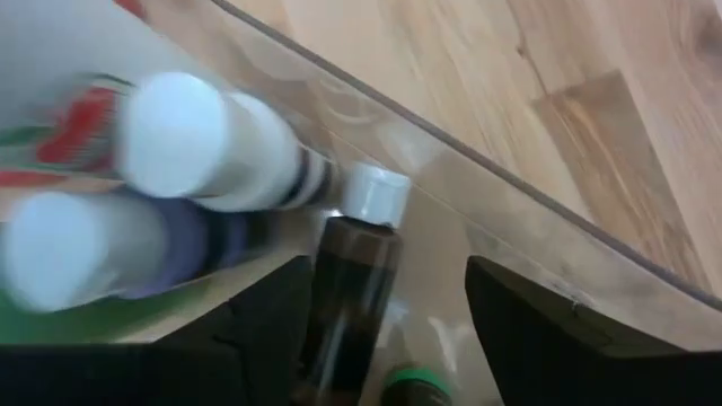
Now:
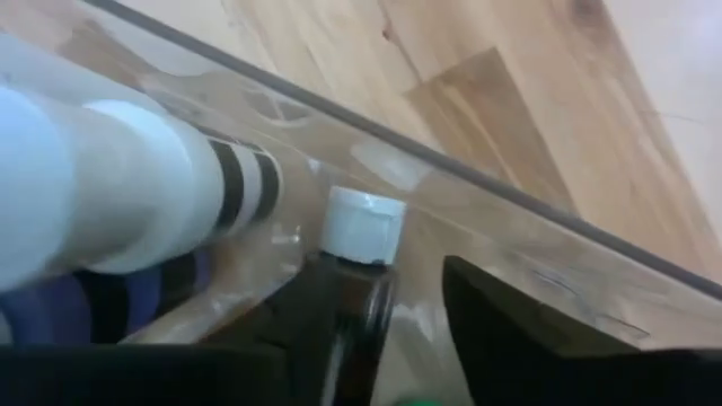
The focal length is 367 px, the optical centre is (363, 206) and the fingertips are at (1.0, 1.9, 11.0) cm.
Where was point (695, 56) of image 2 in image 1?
out of view
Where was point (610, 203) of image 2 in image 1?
[715, 215]
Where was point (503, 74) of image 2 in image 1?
[625, 95]
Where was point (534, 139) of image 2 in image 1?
[647, 153]
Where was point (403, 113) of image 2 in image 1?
[527, 119]
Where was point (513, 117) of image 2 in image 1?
[629, 132]
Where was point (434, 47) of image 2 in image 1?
[562, 65]
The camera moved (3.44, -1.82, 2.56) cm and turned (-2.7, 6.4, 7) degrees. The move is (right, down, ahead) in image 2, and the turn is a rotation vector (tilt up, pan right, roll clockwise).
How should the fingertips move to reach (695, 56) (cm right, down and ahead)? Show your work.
In image 1: out of view, so can't triangulate
Estimated depth ≈ 13.9 cm
Right of the camera ≈ 12.8 cm
Down from the camera ≈ -5.7 cm
From the fingertips = (right, down, depth) − fingertips = (12.8, -5.7, 13.9) − (1.0, 1.9, 11.0) = (11.8, -7.6, 2.9) cm
Between the fingers? no
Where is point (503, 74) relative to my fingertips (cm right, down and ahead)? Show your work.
In image 1: (625, 95)
Lens distortion: small
Without the rotation = (625, 95) rotated by (2.7, -6.4, -7) degrees = (556, 57)
Shift in x = 556 − 503 = 53 px
Pixels from centre = 556 − 363 = 193 px
Depth = (focal length × move right − pixels from centre × move ahead) ÷ shift = (367 × 3.44 − 193 × 2.56) ÷ 53 = (1262.48 − 494.08) ÷ 53 = 768.4 ÷ 53 = 14.5 cm
Right of the camera = (x − centre x) × depth ÷ focal length = (503 − 363) × 14.5 ÷ 367 = 5.5 cm
Down from the camera = (y − centre y) × depth ÷ focal length = (74 − 206) × 14.5 ÷ 367 = -5.2 cm
From the fingertips = (right, down, depth) − fingertips = (5.5, -5.2, 14.5) − (1.0, 1.9, 11.0) = (4.5, -7.1, 3.5) cm
Between the fingers? no
